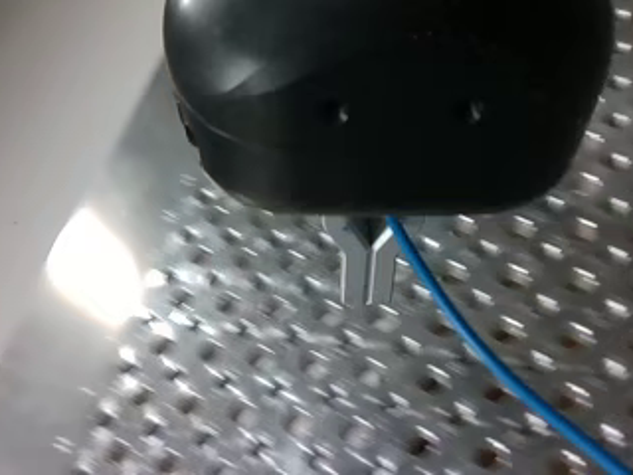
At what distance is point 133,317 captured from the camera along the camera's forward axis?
0.24m

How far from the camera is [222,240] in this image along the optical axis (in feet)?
0.81

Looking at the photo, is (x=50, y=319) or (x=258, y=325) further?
(x=50, y=319)

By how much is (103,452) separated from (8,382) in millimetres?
56

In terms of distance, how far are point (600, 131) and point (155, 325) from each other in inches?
7.17

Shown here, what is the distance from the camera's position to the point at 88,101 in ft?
1.09

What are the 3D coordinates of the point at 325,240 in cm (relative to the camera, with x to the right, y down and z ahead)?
(0.3, 0.1, 23.1)

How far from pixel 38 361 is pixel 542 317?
188 mm

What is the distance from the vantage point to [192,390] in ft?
0.69

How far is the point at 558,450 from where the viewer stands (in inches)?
6.63

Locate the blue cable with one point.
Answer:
(477, 347)

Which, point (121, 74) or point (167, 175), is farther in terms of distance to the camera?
point (121, 74)

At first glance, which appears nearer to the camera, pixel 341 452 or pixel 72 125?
pixel 341 452

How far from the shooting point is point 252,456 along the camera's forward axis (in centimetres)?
19.2

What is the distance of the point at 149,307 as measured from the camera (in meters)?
0.24

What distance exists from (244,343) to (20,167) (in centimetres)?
17.9

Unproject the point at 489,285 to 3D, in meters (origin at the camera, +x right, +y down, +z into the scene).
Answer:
(0.058, 0.016, 0.202)

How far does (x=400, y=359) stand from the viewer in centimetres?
19.6
